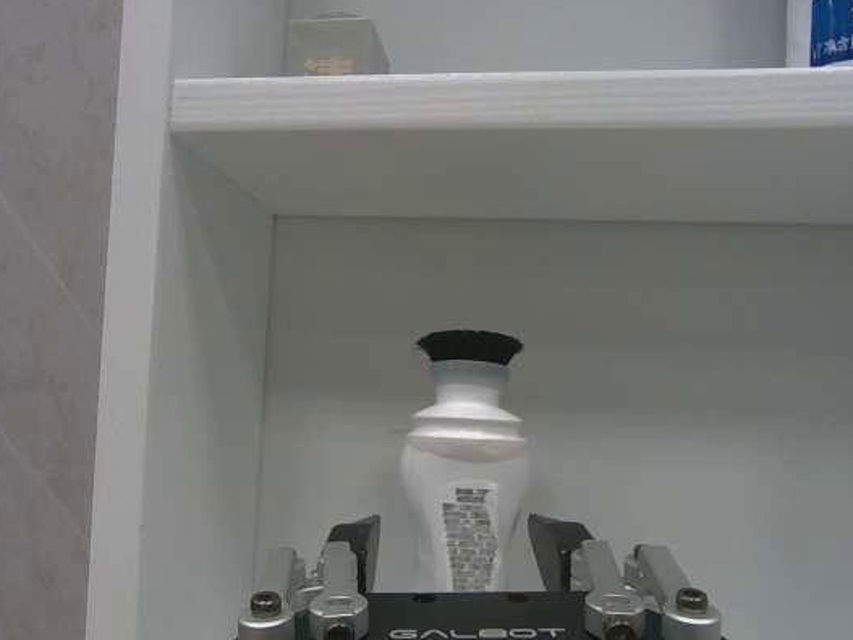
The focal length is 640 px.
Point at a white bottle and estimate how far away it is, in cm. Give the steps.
Pixel: (465, 462)
Edges: (402, 460), (526, 460)
Span in the image = 526 - 402 = 124 px
Actual span ≈ 3.9 cm
Depth = focal length * actual span / span in the image = 640 * 3.9 / 124 = 20.1 cm
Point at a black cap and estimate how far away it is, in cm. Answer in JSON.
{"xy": [444, 345], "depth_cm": 20.4}
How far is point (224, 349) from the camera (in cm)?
23.5
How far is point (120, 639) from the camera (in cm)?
18.5
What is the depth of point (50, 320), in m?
0.316
